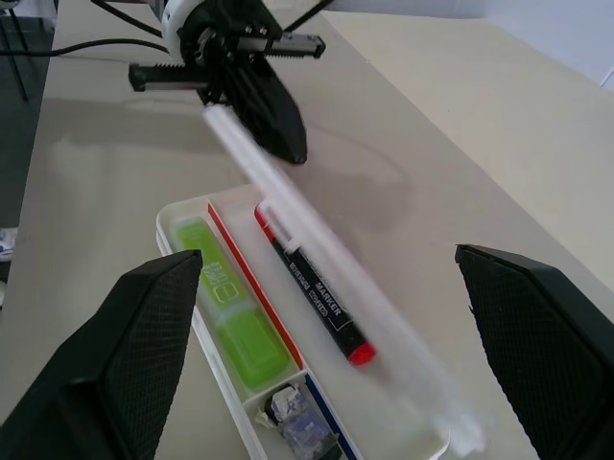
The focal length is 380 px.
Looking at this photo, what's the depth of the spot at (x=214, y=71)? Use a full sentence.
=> The photo places the spot at (x=214, y=71) at a depth of 0.218 m.
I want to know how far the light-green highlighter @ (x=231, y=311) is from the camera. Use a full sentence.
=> Relative to the camera, the light-green highlighter @ (x=231, y=311) sits at a depth of 0.202 m.
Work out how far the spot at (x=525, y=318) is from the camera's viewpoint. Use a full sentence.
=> In this image, the depth of the spot at (x=525, y=318) is roughly 0.072 m.
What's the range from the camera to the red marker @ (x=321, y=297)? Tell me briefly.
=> The scene depth at the red marker @ (x=321, y=297) is 0.228 m.
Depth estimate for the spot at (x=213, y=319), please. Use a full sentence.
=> The distance between the lens and the spot at (x=213, y=319) is 0.200 m.
